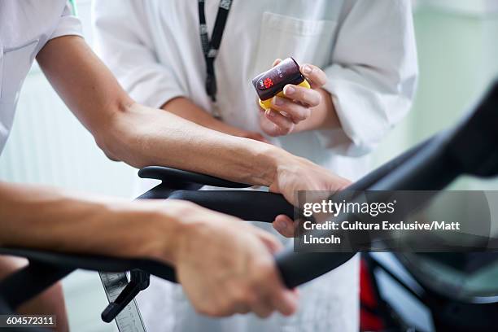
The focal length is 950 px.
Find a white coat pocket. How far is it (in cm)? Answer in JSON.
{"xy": [294, 41], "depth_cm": 140.2}
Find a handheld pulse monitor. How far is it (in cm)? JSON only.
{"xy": [277, 81], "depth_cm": 125.3}
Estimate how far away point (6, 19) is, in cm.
122.1
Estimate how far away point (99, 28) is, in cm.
149.2
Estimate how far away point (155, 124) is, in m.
1.303
